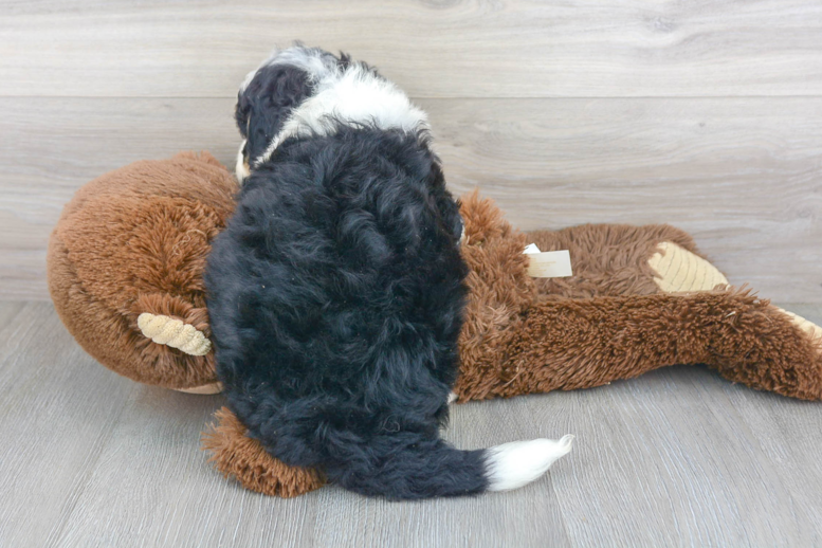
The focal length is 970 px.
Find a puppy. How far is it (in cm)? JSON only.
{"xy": [348, 286], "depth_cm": 64.0}
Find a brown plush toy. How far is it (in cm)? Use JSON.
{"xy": [504, 312], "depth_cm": 75.6}
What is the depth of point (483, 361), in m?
0.751
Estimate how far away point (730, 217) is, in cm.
89.7
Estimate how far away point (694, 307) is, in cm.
75.6
